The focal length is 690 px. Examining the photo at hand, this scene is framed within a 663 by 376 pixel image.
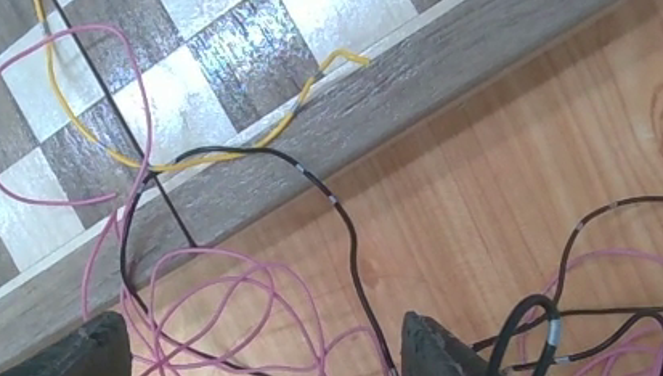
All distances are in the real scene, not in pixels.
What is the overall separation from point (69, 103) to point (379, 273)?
110 mm

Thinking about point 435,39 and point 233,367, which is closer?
point 435,39

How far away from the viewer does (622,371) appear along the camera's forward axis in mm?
206

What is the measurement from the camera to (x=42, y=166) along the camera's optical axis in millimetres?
212

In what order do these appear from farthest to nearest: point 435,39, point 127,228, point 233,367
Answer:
point 233,367 → point 127,228 → point 435,39

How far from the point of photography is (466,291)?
0.701 ft

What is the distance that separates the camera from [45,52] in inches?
8.26

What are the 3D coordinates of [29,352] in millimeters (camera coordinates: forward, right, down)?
(218, -100, 54)

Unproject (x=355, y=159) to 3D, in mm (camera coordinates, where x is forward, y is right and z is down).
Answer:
(194, 6, -7)

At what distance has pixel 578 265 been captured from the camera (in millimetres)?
207

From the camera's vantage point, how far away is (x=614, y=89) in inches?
7.96

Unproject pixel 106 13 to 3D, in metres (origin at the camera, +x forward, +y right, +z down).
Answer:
(0.205, -0.067, -0.051)

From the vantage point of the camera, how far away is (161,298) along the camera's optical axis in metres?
0.23

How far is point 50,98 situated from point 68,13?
0.03 meters

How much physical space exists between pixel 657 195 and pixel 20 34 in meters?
0.20

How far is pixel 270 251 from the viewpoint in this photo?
8.87 inches

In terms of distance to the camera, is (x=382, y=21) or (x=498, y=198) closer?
(x=382, y=21)

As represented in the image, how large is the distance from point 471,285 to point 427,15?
81 mm

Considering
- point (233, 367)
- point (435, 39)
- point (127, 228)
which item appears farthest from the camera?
point (233, 367)

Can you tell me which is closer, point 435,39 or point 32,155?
point 435,39

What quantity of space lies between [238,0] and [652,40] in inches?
4.53

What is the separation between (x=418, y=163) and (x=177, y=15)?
8.3 centimetres

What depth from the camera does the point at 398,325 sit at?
21.8 cm
